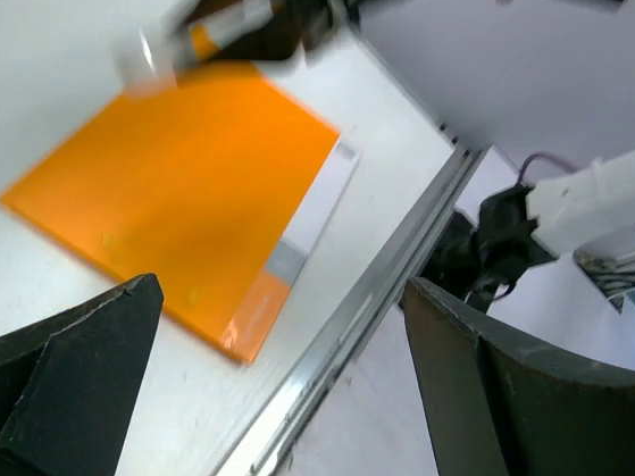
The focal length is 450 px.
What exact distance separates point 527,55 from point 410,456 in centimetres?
56.0

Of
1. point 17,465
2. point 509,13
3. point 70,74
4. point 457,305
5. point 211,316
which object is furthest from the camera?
point 509,13

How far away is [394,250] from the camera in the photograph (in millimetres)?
553

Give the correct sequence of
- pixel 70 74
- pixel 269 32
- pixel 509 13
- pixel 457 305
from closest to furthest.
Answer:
pixel 457 305, pixel 269 32, pixel 70 74, pixel 509 13

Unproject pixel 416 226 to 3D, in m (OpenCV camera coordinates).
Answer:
(0.129, -0.015, 0.591)

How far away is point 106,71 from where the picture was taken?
17.15 inches

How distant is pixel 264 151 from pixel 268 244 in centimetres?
11.3

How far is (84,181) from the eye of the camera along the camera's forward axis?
379mm

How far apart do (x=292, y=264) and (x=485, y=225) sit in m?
0.217

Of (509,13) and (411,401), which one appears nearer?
(411,401)

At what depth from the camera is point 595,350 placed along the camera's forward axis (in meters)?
0.696

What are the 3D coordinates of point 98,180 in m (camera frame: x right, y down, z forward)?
(-0.195, -0.051, 0.386)

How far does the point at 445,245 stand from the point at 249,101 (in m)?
0.304

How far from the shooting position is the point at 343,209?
1.743ft

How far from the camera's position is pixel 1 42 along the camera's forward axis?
390mm

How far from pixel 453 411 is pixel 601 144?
2.353 feet

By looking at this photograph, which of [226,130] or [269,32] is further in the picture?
[226,130]

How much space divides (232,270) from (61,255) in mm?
143

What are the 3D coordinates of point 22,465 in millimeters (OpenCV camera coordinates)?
(-52, 40, 75)

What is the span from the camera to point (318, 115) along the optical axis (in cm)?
56.4

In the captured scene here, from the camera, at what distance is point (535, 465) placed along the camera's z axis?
70 mm

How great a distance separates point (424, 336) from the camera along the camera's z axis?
0.419 ft

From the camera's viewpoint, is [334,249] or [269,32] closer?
[269,32]
